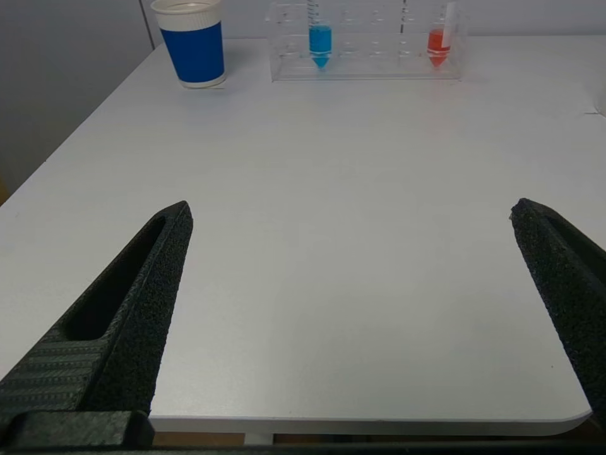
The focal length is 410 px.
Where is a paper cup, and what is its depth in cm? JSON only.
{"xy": [190, 23], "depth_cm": 44.8}
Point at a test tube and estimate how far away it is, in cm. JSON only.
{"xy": [319, 27], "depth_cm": 49.3}
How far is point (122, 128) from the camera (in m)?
0.43
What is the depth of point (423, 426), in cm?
20.4
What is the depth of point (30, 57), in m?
0.71
